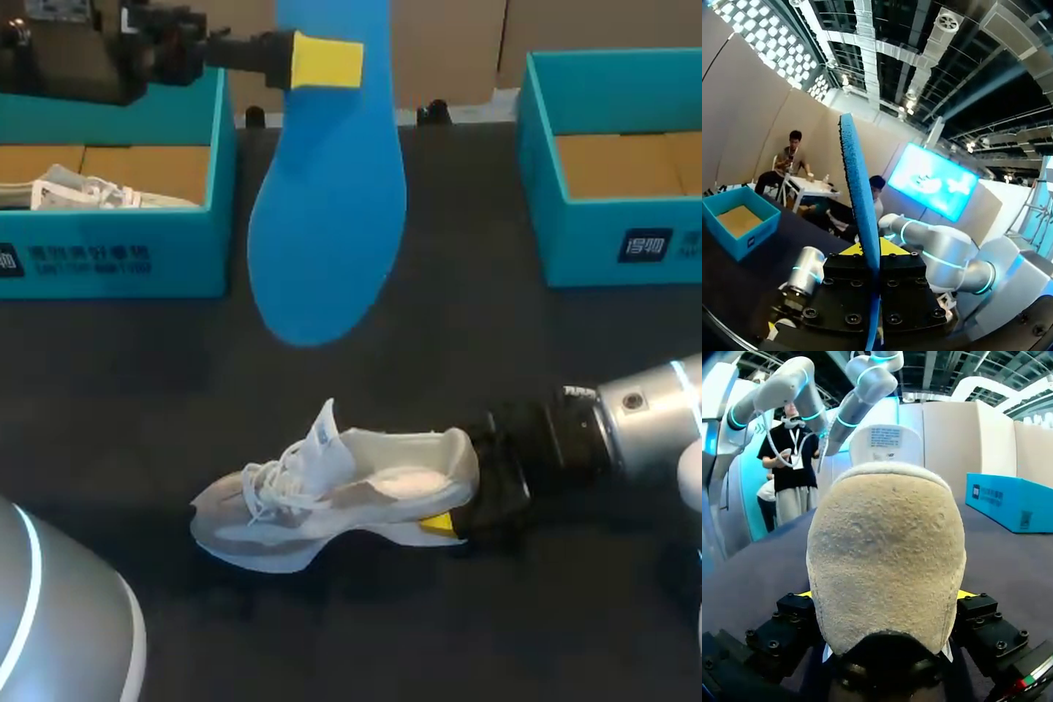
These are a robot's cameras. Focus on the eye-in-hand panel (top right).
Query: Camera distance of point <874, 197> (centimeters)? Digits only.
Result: 196
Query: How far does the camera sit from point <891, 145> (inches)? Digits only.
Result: 90
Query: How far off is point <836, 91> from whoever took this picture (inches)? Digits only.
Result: 280
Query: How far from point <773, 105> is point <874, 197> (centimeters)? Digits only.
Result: 201
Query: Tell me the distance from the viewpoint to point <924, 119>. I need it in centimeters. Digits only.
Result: 684
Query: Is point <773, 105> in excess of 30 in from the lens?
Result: Yes
